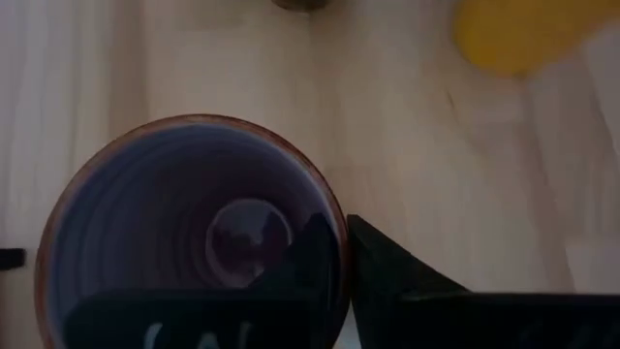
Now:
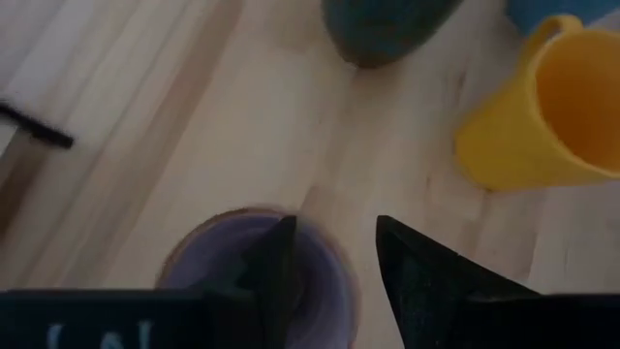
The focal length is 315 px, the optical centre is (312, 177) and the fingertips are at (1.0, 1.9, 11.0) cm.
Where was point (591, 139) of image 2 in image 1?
out of view
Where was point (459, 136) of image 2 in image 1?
[461, 35]
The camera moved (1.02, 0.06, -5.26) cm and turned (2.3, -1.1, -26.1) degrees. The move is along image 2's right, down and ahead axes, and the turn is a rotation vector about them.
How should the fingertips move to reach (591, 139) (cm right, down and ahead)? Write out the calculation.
Same point in image 1: out of view, so can't triangulate
Depth ≈ 20.7 cm
Right of the camera ≈ 18.6 cm
Down from the camera ≈ -2.5 cm
Offset = (right, down, depth) - fingertips = (18.6, -2.5, 20.7) - (1.0, 1.9, 11.0) = (17.6, -4.4, 9.7) cm
Would the fingertips close on that exact spot? no
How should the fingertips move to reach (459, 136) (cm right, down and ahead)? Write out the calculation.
Same point in image 1: (461, 35)
Lens distortion: small
Corrected for the turn = (461, 35) rotated by (-2.3, 1.1, 26.1) degrees = (511, 129)
Shift in x = 511 - 459 = 52 px
Pixels from centre = 511 - 312 = 199 px
Depth = (focal length · move right - pixels from centre · move ahead) / shift = (315 · 1.02 - 199 · (-5.26)) / 52 = (321.3 - (-1046.74)) / 52 = 1368.04 / 52 = 26.3 cm
Right of the camera = (x - centre x) · depth / focal length = (459 - 312) · 26.3 / 315 = 12.3 cm
Down from the camera = (y - centre y) · depth / focal length = (136 - 177) · 26.3 / 315 = -3.4 cm
Offset = (right, down, depth) - fingertips = (12.3, -3.4, 26.3) - (1.0, 1.9, 11.0) = (11.3, -5.3, 15.3) cm
Would the fingertips close on that exact spot? no
